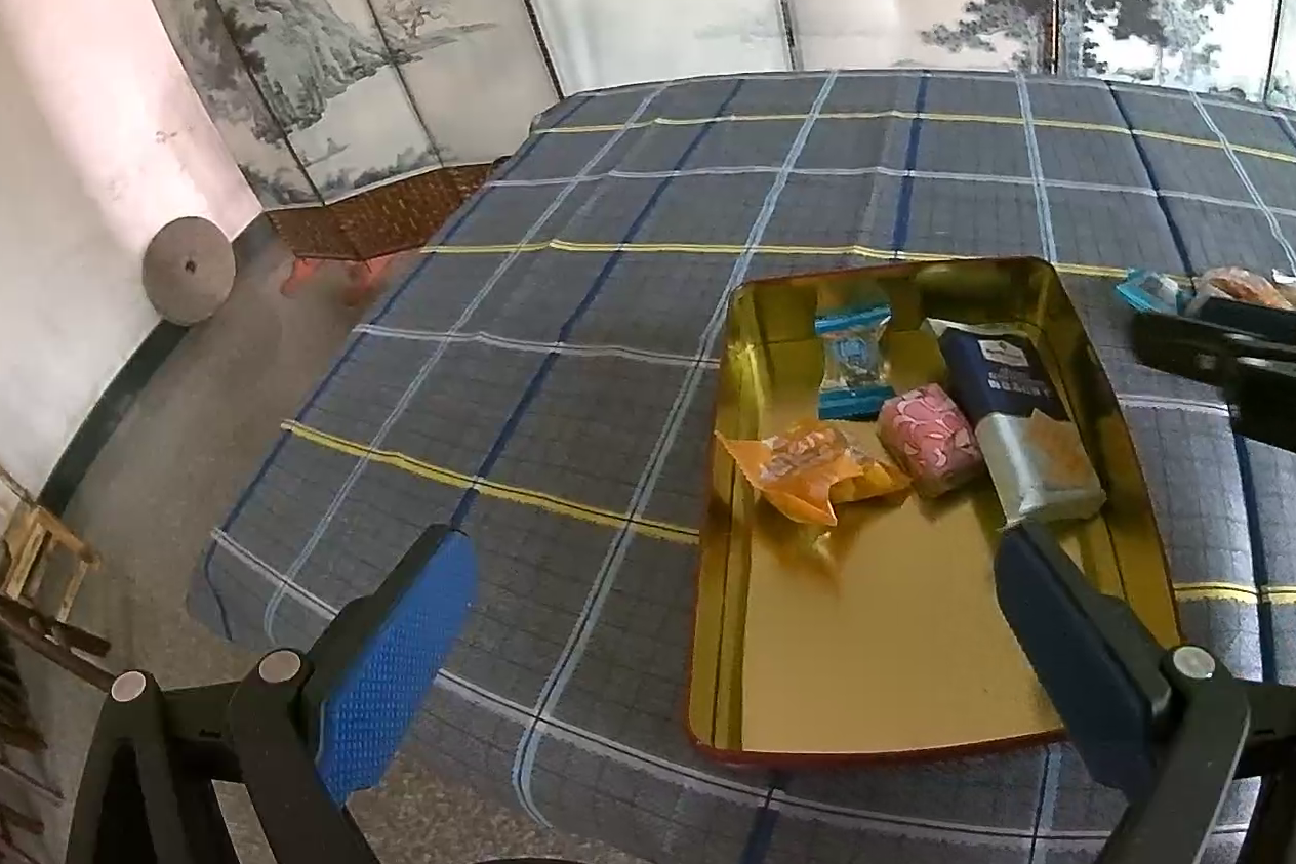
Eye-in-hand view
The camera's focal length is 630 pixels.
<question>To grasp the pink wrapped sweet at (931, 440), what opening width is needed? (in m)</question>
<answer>0.038 m</answer>
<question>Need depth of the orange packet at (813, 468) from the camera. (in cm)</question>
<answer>26.0 cm</answer>
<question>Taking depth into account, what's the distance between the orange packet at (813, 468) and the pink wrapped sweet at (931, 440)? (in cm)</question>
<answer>5.5 cm</answer>
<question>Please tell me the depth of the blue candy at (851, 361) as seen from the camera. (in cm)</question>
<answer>31.8 cm</answer>
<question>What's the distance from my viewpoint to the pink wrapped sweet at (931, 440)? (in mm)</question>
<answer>269 mm</answer>
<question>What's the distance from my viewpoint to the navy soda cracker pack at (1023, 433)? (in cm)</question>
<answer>25.7 cm</answer>
